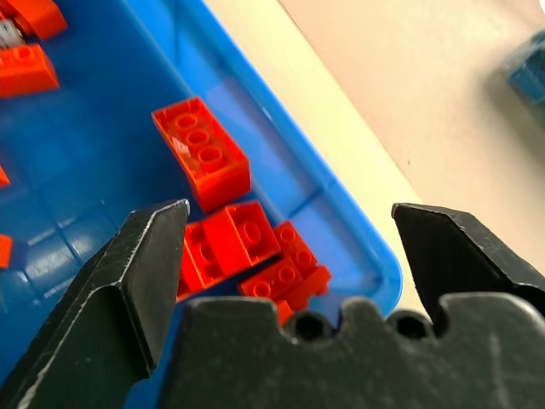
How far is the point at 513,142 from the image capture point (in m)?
0.209

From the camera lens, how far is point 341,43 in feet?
0.782

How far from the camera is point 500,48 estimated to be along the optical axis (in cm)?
23.8

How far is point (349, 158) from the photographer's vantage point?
8.53 inches

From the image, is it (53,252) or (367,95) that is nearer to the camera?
(53,252)

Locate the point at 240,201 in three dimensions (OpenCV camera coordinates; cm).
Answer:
(-1.5, -0.1, 18.2)

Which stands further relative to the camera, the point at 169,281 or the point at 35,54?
the point at 35,54

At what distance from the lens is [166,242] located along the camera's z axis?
0.263 feet

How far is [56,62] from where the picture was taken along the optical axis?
7.68 inches

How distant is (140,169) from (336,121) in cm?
12.8

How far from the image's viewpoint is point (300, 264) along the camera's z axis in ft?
0.528

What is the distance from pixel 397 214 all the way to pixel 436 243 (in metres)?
0.022

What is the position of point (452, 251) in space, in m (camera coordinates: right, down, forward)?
(0.041, 0.011, 0.074)

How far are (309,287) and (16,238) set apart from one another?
0.146 m

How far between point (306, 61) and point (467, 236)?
19.8 centimetres

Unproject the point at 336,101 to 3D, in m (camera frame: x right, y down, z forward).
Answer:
(0.047, -0.070, 0.230)

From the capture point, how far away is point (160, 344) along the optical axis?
0.240ft

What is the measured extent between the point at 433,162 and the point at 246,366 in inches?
8.10

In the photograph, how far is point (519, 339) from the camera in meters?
0.048

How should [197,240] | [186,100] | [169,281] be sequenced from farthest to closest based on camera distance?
1. [186,100]
2. [197,240]
3. [169,281]

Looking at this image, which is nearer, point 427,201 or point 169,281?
point 169,281

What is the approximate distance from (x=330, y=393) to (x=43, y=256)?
16.9 centimetres

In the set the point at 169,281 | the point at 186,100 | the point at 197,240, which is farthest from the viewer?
the point at 186,100
